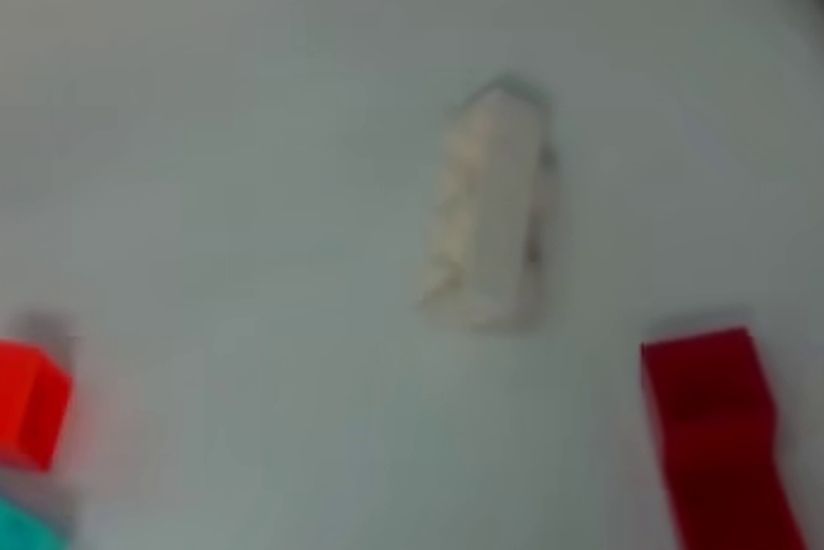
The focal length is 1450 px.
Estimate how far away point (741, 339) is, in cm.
20.8
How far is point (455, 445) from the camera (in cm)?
21.7
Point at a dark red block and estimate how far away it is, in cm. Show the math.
Position in the image: (738, 505)
Edges: (678, 525), (787, 497)
Apparent size = √((787 − 678)² + (525 − 497)²) = 113 px
Physical size ≈ 1.5 cm
Distance = focal length × physical size / apparent size = 1450 × 1.5 / 113 = 19.2 cm
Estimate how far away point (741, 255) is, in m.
0.219
